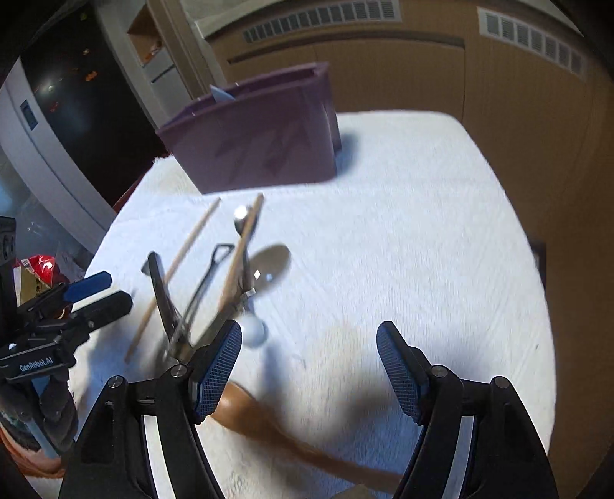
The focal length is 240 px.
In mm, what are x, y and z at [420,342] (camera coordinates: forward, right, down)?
(127, 69, 50)

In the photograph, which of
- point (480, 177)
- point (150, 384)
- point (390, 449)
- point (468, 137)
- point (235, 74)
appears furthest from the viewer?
point (235, 74)

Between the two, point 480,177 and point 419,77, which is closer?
point 480,177

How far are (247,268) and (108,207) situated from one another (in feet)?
3.16

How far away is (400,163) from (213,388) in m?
0.24

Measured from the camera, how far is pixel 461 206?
0.17 meters

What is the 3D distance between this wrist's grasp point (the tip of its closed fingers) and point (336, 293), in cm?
3.9

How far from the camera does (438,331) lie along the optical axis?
0.418 feet

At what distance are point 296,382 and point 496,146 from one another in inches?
28.12

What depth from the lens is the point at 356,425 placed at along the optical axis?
110 millimetres

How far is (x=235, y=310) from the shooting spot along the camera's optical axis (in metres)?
0.16

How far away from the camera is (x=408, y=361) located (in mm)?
79

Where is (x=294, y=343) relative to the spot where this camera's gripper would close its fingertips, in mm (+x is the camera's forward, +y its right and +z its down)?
(18, -10, 18)

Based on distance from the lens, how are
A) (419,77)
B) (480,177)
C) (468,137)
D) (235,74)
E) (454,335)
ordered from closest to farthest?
1. (454,335)
2. (480,177)
3. (468,137)
4. (419,77)
5. (235,74)

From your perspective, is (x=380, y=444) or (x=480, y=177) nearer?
(x=380, y=444)

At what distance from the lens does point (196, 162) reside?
0.23 metres

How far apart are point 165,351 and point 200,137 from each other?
0.20 meters

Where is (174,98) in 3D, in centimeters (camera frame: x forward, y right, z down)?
(136.1, -109.4, -132.8)

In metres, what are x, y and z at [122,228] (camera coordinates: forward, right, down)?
(0.307, -0.312, -0.054)

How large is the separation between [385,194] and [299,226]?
0.08 metres

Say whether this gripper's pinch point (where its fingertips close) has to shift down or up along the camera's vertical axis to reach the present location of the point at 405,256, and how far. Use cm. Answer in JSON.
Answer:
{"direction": "up", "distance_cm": 4.0}

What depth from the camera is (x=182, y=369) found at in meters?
0.07

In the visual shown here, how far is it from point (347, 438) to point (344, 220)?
161 mm

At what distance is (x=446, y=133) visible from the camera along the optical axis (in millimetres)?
234

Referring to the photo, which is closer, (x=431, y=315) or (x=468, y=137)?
(x=431, y=315)

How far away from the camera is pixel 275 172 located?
0.740 ft

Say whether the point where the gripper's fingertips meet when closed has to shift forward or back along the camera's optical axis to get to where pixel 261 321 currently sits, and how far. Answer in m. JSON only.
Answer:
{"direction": "forward", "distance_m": 0.032}
